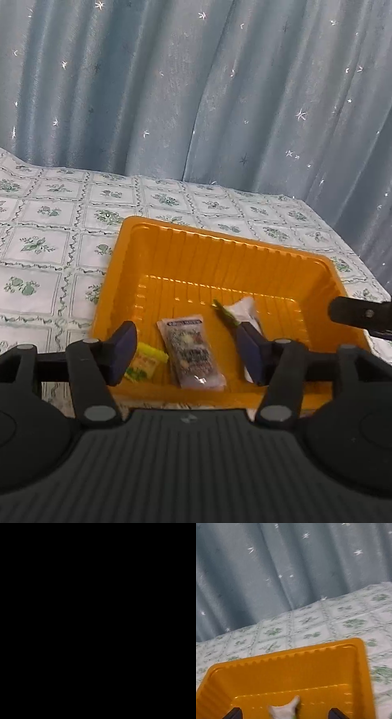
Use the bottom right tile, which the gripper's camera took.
Please report the distance between the lens and the tray at <366, 670>.
a. 0.148 m b. 0.063 m c. 0.097 m d. 0.227 m
d
As seen in the photo, which lies farther from the camera: the spot at pixel <263, 708> or the spot at pixel <261, 621>?
a. the spot at pixel <261, 621> b. the spot at pixel <263, 708>
a
Quick check: how far is the spot at pixel <263, 708> from the tray at <366, 670>?
a. 0.018 m b. 0.038 m c. 0.181 m d. 0.083 m
c
depth of the spot at pixel <267, 704>
a. 0.644 m b. 0.316 m c. 0.076 m d. 0.155 m
b
What is the true 3D distance from the spot at pixel <280, 527> to the spot at pixel <261, 621>?
a. 0.102 m b. 0.510 m c. 0.175 m d. 0.299 m
d
Is the spot at pixel <355, 691> farther from the camera than the spot at pixel <367, 606>, or is it the other way around?
a. the spot at pixel <367, 606> b. the spot at pixel <355, 691>
a
Tell me the distance between the camera and the spot at pixel <283, 562>.
a. 0.932 m b. 1.429 m c. 2.190 m d. 0.608 m
d
